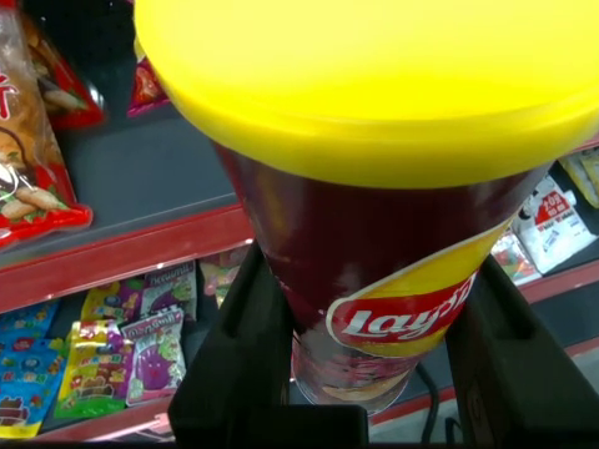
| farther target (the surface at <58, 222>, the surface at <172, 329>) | The surface at <172, 329>. |
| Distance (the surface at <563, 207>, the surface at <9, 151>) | 83.4 cm. |
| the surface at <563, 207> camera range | 73.7 cm. |
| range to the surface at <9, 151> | 35.7 cm. |
